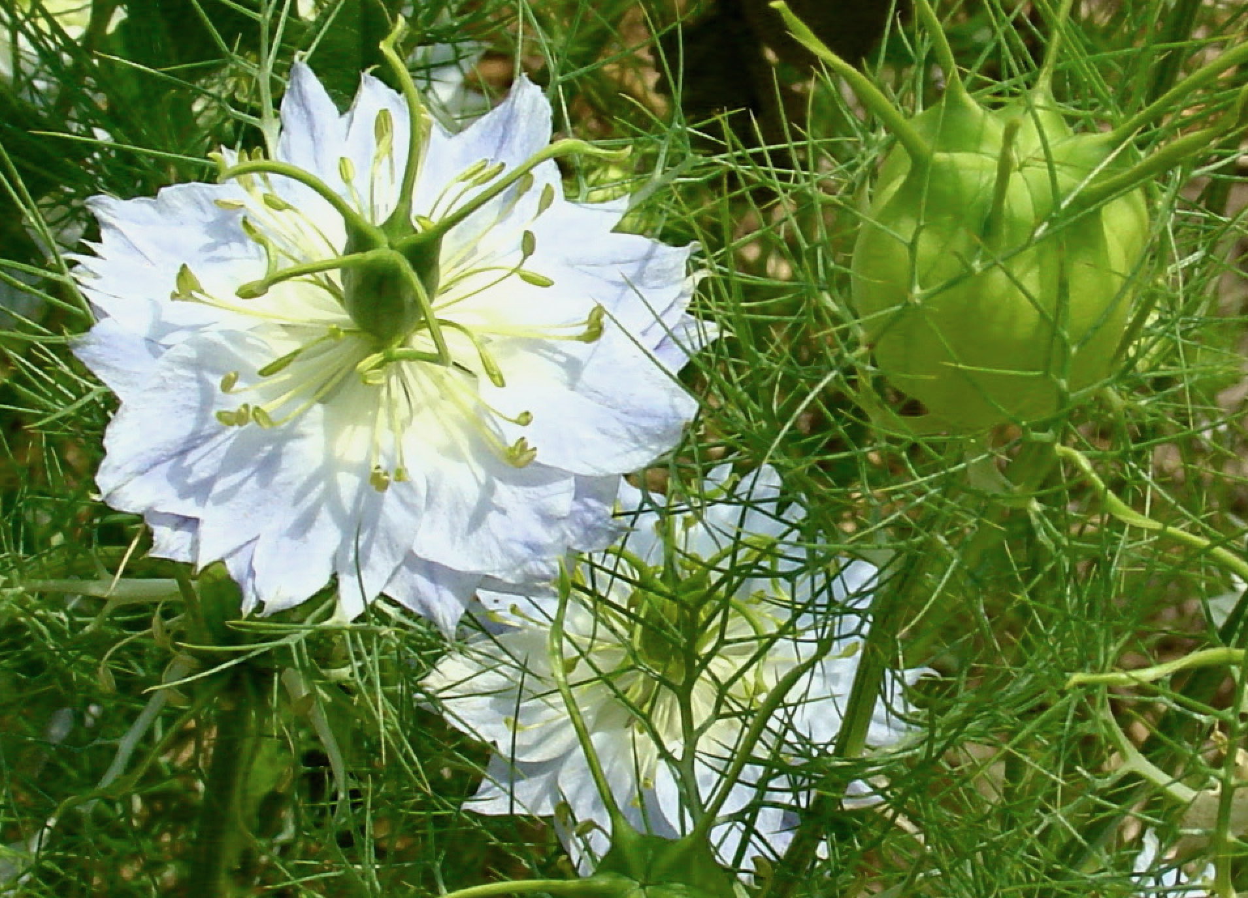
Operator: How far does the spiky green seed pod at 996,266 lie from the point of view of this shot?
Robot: about 6.3 inches
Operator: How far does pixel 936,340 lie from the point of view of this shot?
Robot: about 6.5 inches
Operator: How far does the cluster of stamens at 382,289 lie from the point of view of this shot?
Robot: about 7.1 inches
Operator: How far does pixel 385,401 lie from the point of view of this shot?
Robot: about 7.3 inches
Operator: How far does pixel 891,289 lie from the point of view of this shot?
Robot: about 6.5 inches
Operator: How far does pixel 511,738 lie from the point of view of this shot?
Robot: about 7.7 inches
